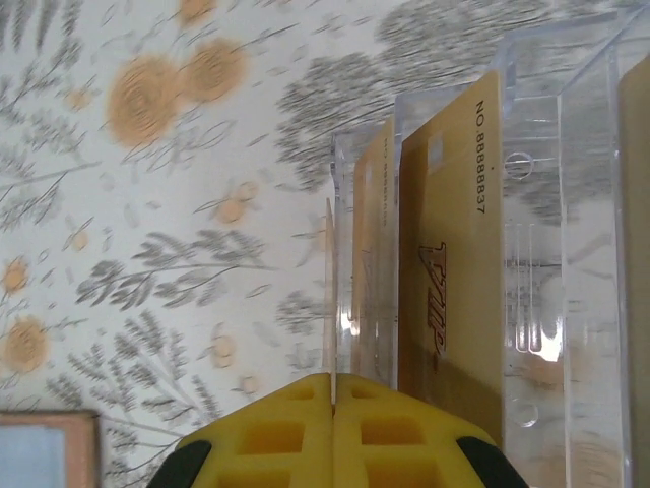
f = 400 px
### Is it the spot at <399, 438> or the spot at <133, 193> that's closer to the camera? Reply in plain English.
The spot at <399, 438>, I think.

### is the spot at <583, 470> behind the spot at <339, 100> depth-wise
no

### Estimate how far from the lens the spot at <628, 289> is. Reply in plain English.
Around 131 millimetres.

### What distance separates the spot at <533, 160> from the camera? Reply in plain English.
It's roughly 142 millimetres from the lens.

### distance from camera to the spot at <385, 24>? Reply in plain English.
That's 163 millimetres.

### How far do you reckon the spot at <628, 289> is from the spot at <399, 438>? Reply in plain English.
roughly 106 millimetres

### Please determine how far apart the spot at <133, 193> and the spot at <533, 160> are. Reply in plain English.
About 179 millimetres.

